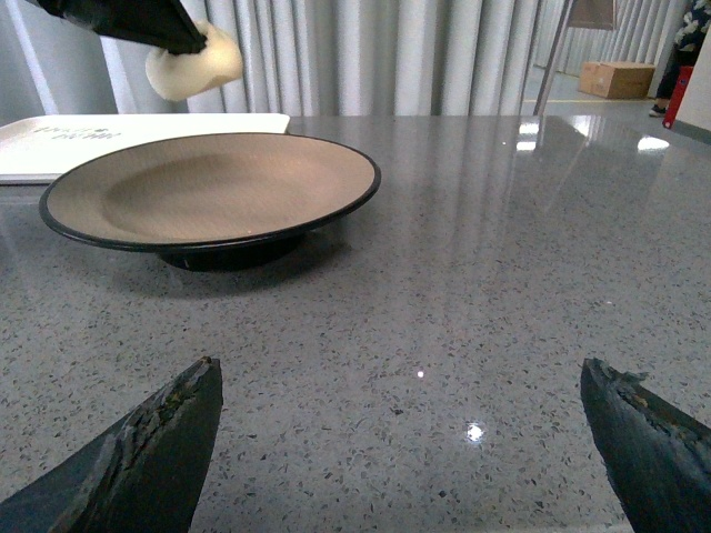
(1) Which way is the plate @ (176, 199), left or right of the gripper jaws?
Solution: left
(2) Estimate how much forward motion is left before the fingertips draw even with the plate @ (176, 199). Roughly is fine. Say it as you would aloud.
Solution: two hundred fifty-nine millimetres
